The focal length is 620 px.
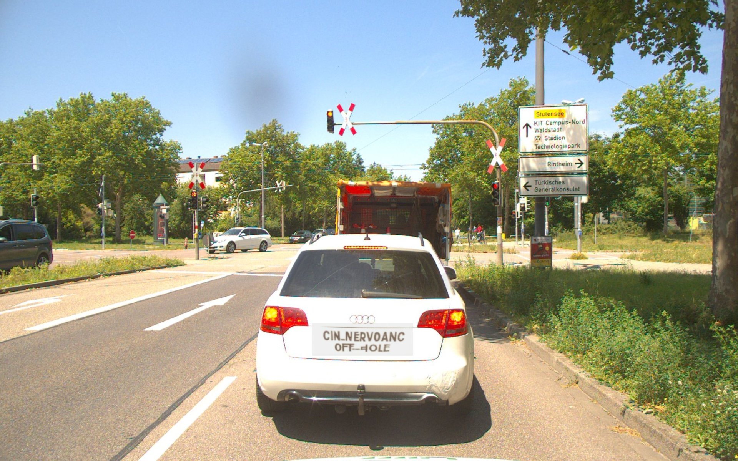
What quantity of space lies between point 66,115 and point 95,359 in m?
69.9

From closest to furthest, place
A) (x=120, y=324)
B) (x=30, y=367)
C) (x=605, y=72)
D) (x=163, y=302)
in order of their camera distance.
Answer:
(x=30, y=367), (x=120, y=324), (x=605, y=72), (x=163, y=302)

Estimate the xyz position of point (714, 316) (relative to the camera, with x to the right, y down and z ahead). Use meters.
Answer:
(4.29, 1.09, 7.84)

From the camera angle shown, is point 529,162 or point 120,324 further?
point 529,162

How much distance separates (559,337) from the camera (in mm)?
7471

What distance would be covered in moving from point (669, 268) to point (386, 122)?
11.7m

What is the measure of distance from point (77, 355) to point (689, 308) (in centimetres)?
776

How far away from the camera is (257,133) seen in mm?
76307

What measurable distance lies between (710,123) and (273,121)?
4841cm

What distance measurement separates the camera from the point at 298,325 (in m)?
4.34

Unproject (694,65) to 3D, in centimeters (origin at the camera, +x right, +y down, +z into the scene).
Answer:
(526, -253, 1021)

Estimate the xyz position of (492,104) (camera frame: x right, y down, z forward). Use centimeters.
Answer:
(1183, -1168, 6217)

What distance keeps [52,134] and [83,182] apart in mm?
8052

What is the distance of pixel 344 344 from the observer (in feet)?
14.4

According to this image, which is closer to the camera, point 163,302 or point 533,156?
point 163,302

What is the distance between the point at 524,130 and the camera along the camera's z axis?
18.6m

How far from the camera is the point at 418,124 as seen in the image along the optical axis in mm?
24745

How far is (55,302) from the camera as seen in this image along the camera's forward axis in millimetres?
12633

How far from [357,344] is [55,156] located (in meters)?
72.9

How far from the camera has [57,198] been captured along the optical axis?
68897 mm

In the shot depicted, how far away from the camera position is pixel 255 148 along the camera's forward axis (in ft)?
254

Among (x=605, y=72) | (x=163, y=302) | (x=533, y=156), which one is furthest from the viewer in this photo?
(x=533, y=156)

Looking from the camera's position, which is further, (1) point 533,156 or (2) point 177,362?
(1) point 533,156
